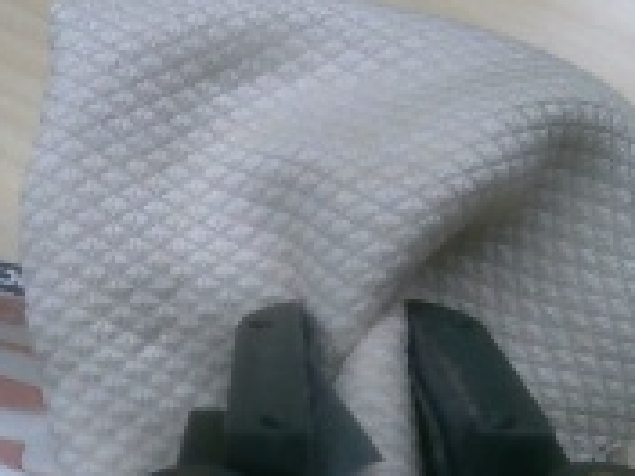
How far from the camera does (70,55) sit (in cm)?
10.2

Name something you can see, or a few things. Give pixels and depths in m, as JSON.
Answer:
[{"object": "cloth", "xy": [362, 189], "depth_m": 0.094}]

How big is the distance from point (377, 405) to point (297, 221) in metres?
0.03

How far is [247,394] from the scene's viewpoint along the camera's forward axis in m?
0.08

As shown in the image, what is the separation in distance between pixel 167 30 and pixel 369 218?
3.6 cm

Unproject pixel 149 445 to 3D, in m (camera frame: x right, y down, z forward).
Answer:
(-0.021, 0.025, 0.094)

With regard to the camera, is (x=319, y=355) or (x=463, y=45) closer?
(x=319, y=355)

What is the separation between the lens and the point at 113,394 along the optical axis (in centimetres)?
9.5

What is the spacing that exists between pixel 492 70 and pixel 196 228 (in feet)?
0.15

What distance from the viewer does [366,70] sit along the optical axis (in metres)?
0.11

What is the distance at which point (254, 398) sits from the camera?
7.6 centimetres

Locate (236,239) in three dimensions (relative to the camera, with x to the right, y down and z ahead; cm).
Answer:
(-1.0, 0.0, 9.8)

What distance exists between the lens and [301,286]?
0.10 m

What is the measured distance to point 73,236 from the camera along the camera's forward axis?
0.320ft

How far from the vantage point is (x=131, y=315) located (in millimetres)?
96

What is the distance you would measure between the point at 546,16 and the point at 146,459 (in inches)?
6.70

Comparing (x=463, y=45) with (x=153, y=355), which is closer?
(x=153, y=355)
